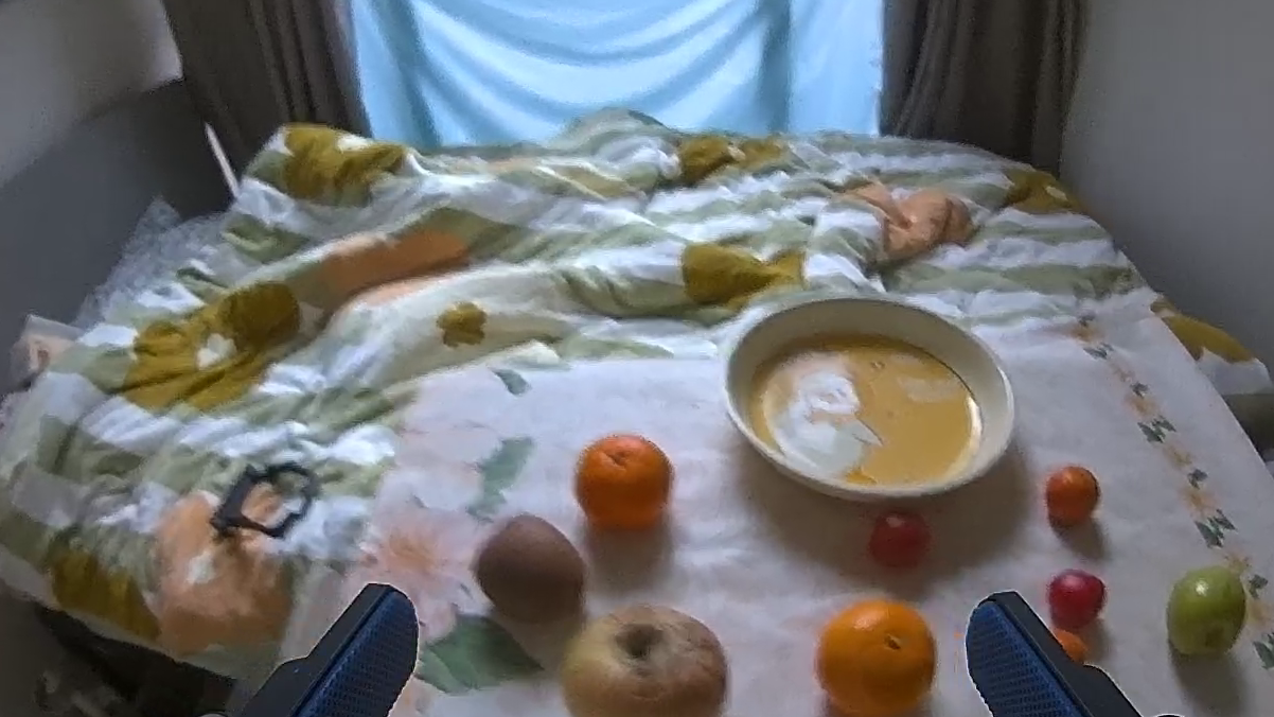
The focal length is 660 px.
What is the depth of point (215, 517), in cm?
60.4
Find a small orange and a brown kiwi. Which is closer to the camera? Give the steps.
Small orange: at (879, 644), depth ≈ 26.4 cm
Brown kiwi: at (531, 572), depth ≈ 31.4 cm
Depths: 26.4 < 31.4
Closer: small orange
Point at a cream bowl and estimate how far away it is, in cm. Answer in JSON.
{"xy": [826, 318], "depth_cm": 48.9}
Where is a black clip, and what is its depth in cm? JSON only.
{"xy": [231, 514], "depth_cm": 61.1}
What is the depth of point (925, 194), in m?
1.04
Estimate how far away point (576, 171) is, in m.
1.09
